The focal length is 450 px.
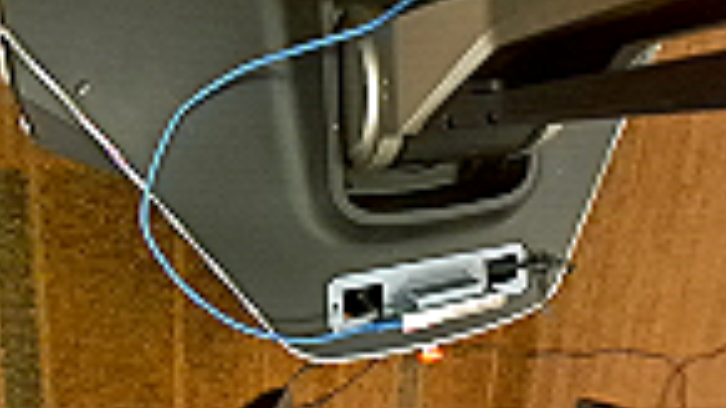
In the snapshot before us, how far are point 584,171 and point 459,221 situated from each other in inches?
6.52

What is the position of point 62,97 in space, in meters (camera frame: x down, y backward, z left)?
(-0.076, -0.318, 0.215)

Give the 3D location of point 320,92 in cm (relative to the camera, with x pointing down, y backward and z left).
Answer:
(-8.6, -34.8, 3.3)

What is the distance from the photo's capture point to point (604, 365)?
41.51 inches

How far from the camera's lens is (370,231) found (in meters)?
0.407

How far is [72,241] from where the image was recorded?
0.616 metres

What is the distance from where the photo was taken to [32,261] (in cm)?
60.2

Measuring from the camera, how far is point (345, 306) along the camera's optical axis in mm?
405

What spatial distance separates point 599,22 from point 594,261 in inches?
35.87

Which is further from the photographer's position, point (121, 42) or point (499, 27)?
point (121, 42)

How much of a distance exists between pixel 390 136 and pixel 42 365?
641 millimetres

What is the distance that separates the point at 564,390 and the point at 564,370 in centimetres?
5.1

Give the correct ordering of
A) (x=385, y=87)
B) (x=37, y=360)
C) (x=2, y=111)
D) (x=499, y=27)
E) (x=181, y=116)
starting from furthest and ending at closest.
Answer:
(x=37, y=360) → (x=2, y=111) → (x=181, y=116) → (x=385, y=87) → (x=499, y=27)

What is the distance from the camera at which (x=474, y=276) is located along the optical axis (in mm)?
453

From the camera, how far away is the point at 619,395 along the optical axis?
109.6cm

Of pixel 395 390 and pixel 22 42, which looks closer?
pixel 22 42

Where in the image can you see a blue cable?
(161, 251)

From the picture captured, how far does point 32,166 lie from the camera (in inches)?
22.89
